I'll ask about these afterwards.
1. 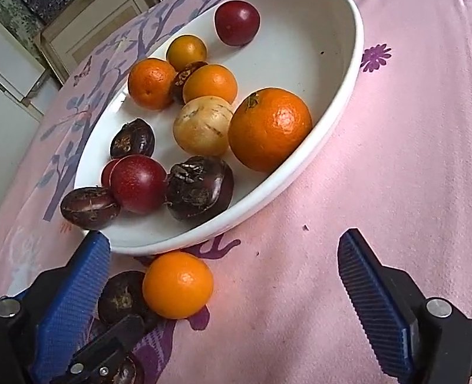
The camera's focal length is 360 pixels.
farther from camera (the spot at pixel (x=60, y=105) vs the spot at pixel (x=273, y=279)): The spot at pixel (x=60, y=105).
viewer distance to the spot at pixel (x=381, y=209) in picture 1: 0.16 metres.
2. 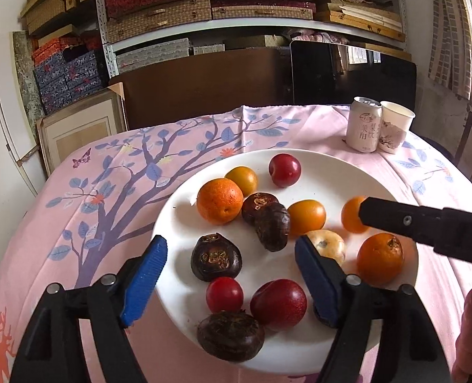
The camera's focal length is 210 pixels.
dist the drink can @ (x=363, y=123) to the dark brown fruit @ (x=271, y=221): 0.26 metres.
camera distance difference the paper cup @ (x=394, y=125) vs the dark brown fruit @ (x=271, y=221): 0.10 metres.
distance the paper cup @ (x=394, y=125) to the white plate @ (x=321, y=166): 0.18 metres.
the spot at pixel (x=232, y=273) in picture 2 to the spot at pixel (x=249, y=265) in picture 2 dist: 0.03 metres.
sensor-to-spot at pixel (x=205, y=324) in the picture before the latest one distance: 0.19 metres.
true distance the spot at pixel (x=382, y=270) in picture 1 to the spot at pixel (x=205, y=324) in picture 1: 0.12 metres.
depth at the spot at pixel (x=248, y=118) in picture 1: 0.18 metres.
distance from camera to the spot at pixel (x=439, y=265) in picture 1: 0.13 metres.
